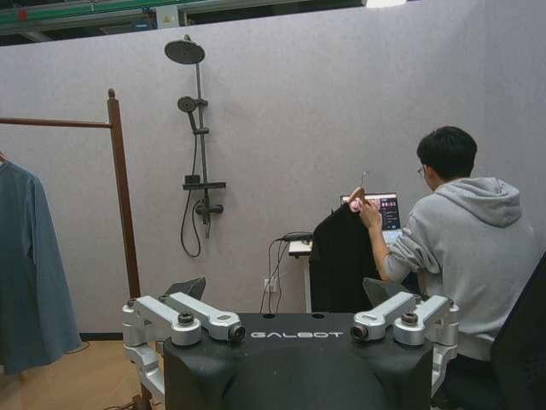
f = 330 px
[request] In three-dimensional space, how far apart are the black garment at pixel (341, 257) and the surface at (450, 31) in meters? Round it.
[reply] 1.7 m
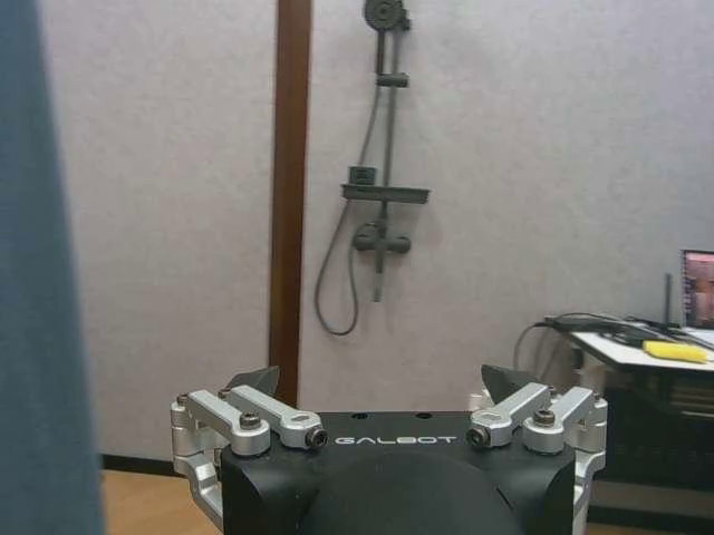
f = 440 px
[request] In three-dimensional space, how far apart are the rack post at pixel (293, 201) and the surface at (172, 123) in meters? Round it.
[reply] 1.2 m
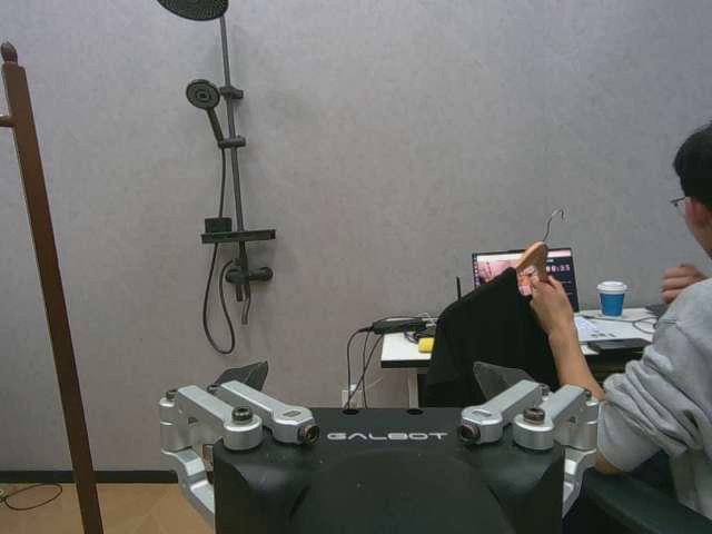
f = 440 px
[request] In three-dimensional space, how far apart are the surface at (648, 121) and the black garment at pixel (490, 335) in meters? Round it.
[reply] 1.3 m
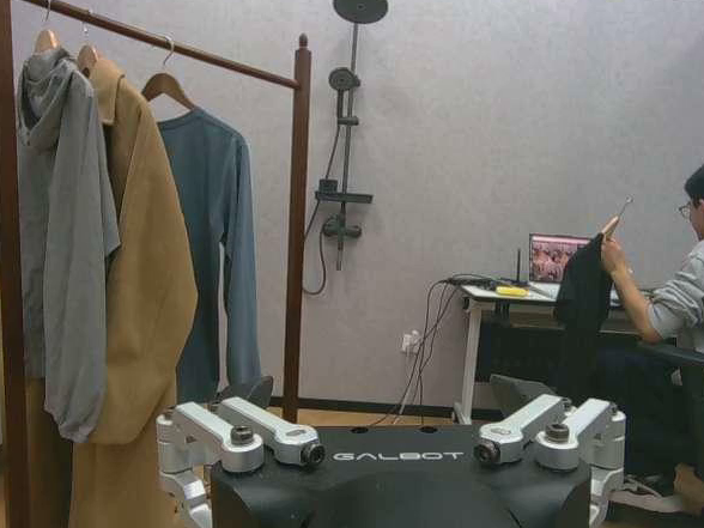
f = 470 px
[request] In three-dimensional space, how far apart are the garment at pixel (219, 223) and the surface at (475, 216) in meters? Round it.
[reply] 1.6 m
